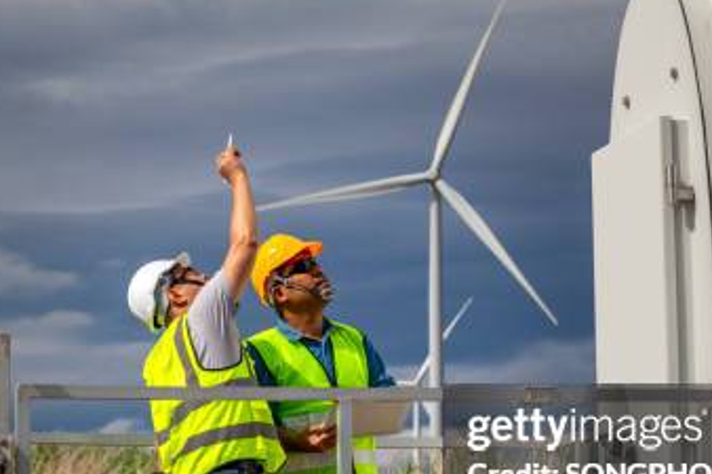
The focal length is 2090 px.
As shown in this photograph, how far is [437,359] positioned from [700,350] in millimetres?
10570

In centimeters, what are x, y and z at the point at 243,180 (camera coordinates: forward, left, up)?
(801, 43, 22)

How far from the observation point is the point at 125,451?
637 inches

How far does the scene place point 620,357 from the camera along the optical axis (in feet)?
29.4

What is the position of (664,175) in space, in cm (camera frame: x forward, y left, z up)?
(845, -124, 25)

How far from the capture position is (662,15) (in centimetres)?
872

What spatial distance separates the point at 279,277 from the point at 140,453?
8.54 m

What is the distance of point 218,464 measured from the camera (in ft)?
25.8

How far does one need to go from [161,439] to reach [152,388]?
3.77 feet

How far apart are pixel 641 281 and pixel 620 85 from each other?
1115 mm

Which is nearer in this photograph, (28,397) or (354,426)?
(28,397)

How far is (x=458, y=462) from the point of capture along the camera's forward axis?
451 inches

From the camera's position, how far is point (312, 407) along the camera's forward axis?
28.7ft

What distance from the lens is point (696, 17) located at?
8.42 metres

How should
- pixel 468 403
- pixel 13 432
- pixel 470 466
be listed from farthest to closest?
pixel 470 466 → pixel 468 403 → pixel 13 432

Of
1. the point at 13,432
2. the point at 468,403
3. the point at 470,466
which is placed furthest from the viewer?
the point at 470,466

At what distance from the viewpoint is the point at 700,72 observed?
834 cm

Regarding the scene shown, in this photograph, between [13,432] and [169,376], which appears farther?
[169,376]

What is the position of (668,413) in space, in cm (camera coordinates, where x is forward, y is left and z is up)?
(810, -121, -69)

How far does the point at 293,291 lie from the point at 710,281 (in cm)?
179

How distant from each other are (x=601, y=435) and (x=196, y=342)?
1.77m

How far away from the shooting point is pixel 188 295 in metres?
8.50

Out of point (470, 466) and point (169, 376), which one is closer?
point (169, 376)
